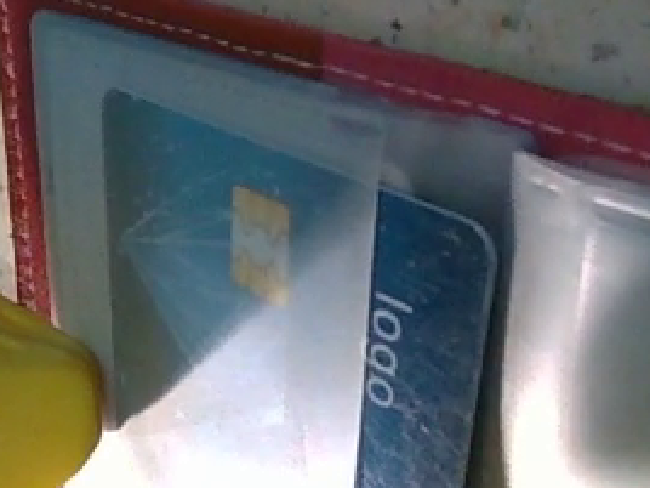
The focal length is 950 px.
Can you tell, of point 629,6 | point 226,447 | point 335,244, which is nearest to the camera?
point 629,6

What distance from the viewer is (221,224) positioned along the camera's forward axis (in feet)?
0.345

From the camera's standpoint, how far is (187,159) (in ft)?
0.353

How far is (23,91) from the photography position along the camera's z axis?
132mm

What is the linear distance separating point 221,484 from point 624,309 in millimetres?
61

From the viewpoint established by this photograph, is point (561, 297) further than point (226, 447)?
No

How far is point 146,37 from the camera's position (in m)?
0.111

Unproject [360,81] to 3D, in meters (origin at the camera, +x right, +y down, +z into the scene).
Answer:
(0.003, -0.015, 0.090)

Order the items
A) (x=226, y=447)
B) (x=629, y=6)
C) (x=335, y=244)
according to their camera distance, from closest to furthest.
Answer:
(x=629, y=6)
(x=335, y=244)
(x=226, y=447)

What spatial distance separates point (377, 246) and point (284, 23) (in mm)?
26

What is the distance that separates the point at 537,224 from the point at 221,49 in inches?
1.68

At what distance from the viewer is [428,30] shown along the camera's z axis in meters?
0.085

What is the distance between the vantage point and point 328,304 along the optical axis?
0.095 meters

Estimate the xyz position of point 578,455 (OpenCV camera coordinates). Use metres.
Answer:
(0.021, 0.018, 0.079)

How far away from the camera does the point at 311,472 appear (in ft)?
0.338

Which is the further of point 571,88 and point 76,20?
point 76,20

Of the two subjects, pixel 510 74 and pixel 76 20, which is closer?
pixel 510 74

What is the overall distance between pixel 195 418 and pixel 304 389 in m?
0.023

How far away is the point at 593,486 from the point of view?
0.259 feet

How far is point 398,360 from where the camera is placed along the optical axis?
0.090 m

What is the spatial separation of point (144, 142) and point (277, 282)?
0.026m

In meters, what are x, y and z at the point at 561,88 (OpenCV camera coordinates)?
(0.019, -0.013, 0.077)
